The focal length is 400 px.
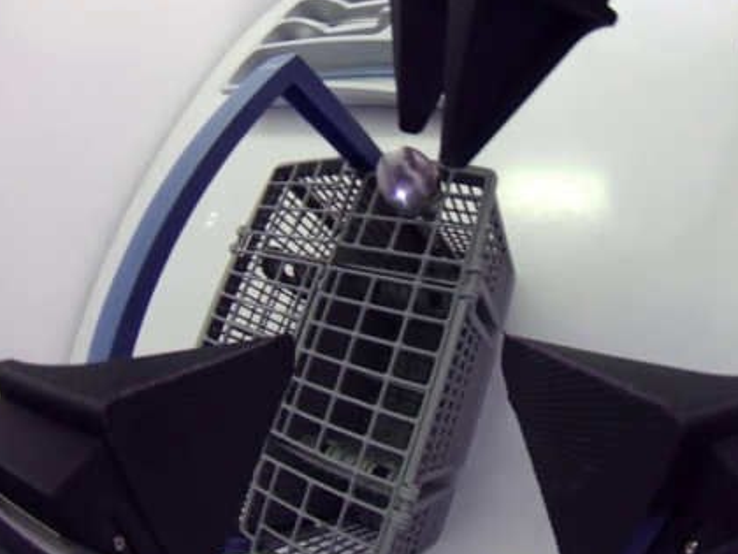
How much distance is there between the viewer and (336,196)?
0.728 feet

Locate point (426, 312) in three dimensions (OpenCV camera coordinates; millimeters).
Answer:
(25, 16, 177)

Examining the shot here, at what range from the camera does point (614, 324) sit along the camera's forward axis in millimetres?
235

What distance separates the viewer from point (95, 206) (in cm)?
55.4

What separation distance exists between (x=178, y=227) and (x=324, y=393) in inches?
3.86

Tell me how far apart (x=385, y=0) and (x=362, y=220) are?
45.7 cm

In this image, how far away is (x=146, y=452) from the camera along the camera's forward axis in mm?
48

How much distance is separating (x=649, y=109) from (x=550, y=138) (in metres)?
0.10

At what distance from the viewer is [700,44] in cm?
26.4

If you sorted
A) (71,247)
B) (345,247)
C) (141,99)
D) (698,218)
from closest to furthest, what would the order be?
(345,247) < (698,218) < (71,247) < (141,99)

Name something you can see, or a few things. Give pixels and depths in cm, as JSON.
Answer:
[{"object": "spoon", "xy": [406, 178], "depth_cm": 18.0}, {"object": "basket", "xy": [369, 359], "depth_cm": 18.5}]

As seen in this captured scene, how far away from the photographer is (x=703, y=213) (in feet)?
0.74

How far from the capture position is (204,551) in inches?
2.32

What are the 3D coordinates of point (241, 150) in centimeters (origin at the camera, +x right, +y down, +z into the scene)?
(-17.4, -16.6, 49.7)

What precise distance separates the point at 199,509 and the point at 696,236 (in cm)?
32.7

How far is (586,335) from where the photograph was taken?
24.1 cm

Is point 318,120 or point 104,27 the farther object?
point 104,27
